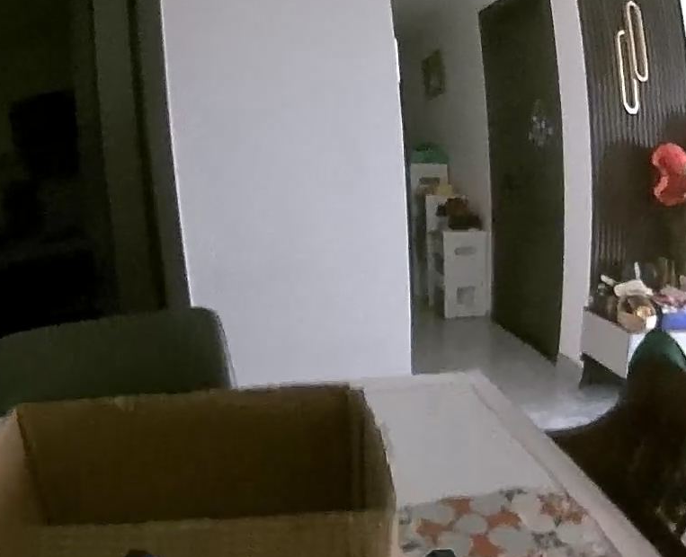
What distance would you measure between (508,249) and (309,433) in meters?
3.291

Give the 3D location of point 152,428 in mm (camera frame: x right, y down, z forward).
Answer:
(-120, 92, 326)

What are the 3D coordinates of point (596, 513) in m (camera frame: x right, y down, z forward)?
(0.225, 0.188, 0.412)

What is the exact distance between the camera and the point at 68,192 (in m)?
1.529

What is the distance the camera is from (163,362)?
0.741 m

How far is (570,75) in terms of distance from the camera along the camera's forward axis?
244.3 centimetres

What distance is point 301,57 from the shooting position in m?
1.388

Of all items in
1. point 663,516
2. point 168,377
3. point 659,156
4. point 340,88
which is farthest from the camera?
point 659,156

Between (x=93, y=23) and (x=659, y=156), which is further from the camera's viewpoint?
(x=659, y=156)

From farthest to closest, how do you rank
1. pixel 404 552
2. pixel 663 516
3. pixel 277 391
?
pixel 663 516, pixel 404 552, pixel 277 391

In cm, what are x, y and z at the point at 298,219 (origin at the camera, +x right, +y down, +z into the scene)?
(-11.3, -15.7, 146.1)

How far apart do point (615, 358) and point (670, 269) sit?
2.055 feet

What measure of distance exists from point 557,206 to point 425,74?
2159mm

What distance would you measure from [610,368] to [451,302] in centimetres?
153.5

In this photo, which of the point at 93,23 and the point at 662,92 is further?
the point at 662,92

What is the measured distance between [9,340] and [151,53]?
0.912m

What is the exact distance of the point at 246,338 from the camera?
1.492 meters

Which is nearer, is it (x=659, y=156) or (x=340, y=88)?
(x=340, y=88)

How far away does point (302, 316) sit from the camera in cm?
150.8

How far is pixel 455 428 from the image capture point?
0.592 metres

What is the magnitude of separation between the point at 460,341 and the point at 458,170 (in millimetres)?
1378

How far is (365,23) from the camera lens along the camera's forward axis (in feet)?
4.589

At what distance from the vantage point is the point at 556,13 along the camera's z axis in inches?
96.38
